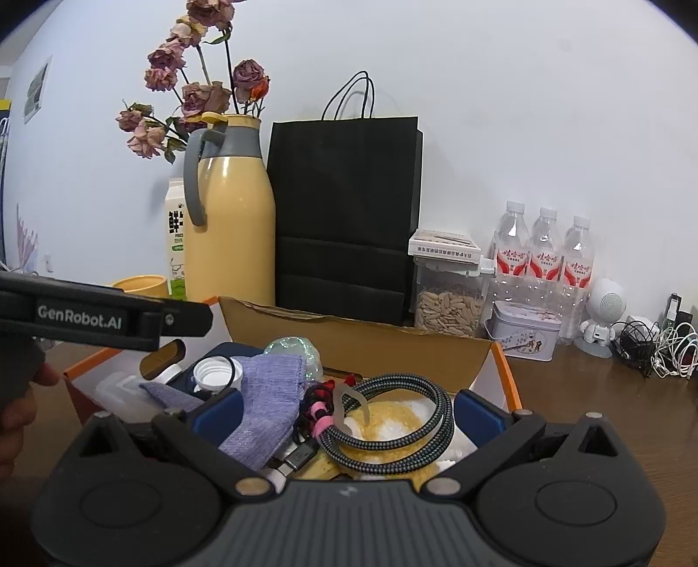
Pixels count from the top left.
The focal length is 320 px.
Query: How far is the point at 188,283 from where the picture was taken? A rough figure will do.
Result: 42 cm
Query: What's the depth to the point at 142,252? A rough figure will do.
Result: 78 cm
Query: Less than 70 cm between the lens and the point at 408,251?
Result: yes
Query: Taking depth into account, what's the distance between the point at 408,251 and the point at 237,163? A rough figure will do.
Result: 26 cm
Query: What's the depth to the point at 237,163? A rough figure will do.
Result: 38 cm
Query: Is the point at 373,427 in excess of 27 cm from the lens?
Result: no
